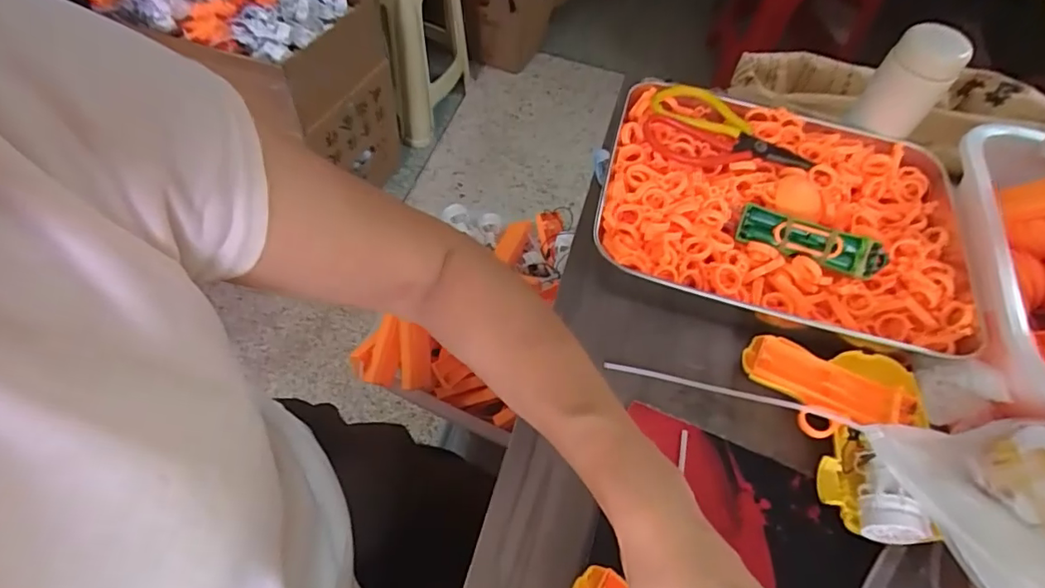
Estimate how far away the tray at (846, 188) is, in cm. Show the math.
Endpoints: (602, 183), (969, 281)
Actual size ≈ 33.5 cm
Size in pixels = √((969 - 602)² + (281 - 183)²) = 380 px
Focal length ≈ 550 px
Depth = focal length · actual size / size in pixels = 550 · 33.5 / 380 = 48.5 cm
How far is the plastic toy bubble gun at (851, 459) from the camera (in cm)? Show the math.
Endpoints: (785, 338), (908, 544)
Actual size ≈ 17.0 cm
Size in pixels = √((908 - 785)² + (544 - 338)²) = 240 px
Depth = focal length · actual size / size in pixels = 550 · 17.0 / 240 = 39.0 cm
